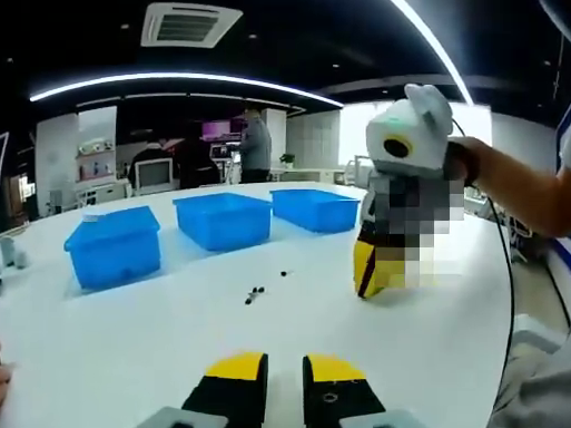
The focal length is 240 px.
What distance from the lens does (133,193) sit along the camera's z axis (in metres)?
2.37

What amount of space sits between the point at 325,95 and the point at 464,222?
4763 millimetres

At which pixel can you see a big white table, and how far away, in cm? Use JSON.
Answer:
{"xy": [128, 339], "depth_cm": 12.6}

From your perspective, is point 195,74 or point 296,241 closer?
point 296,241

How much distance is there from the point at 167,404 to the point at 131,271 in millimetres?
181

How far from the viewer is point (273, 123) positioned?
524.0cm

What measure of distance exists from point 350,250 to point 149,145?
8.983 feet

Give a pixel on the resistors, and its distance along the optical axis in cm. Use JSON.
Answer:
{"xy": [259, 290], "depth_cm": 20.8}

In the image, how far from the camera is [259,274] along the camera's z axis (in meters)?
0.24

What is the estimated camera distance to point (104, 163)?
112.69 inches

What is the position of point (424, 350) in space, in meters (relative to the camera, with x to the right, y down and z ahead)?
(0.103, 0.093, 0.126)

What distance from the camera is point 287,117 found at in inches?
217.16

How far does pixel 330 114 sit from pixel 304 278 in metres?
5.30

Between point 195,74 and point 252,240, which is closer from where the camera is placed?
point 252,240

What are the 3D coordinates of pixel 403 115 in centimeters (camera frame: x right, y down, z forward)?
(9.9, -8.7, 16.9)

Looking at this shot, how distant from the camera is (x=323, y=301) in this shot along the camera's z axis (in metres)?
0.20

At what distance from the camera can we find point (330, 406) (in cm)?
5.4

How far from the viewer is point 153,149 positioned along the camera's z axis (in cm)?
228.7

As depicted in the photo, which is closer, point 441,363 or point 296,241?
point 441,363
